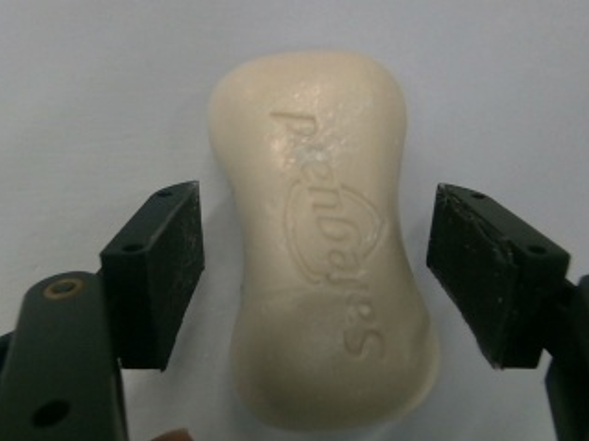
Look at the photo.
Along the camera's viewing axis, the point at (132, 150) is 12.0 cm out.
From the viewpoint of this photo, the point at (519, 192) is 12.6 cm away.
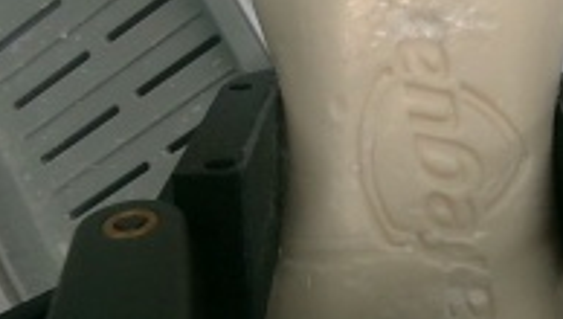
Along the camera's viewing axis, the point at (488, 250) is 8.0 cm out.
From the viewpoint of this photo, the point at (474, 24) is 7.8 cm away.
